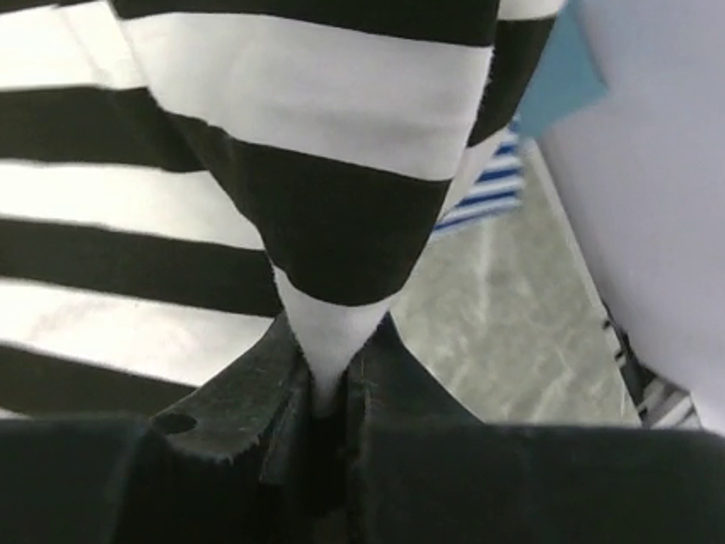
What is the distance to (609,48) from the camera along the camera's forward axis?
29.5 cm

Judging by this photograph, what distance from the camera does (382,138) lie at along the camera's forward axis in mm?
122

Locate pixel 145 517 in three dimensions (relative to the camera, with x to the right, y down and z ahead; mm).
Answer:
(-12, 13, 38)

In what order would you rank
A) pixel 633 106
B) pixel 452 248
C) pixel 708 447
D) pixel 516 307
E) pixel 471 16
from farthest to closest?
pixel 516 307 > pixel 452 248 > pixel 633 106 > pixel 471 16 > pixel 708 447

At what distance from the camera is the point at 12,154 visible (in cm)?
20.2

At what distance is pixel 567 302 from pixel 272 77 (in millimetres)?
307

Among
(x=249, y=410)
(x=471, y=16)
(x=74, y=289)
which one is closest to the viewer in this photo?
(x=249, y=410)

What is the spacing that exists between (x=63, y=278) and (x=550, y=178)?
10.04 inches

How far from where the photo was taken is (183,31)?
139 mm

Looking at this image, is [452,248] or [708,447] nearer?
[708,447]

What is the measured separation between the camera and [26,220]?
20.7 centimetres

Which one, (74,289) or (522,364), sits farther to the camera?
(522,364)

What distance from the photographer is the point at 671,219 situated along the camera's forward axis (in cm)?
34.3

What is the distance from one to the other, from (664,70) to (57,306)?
0.252 meters

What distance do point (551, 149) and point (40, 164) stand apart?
26.2cm

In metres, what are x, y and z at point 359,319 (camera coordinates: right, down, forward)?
(-0.001, 0.008, 0.115)

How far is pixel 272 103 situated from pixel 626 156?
10.30 inches

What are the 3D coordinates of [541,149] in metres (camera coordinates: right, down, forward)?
(0.098, -0.068, 0.364)

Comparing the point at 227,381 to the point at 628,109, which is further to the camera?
the point at 628,109

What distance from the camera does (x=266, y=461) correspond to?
0.061 metres

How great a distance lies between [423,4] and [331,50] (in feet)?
0.062

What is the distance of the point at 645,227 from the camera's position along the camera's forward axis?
1.206 ft

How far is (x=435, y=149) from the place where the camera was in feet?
0.400
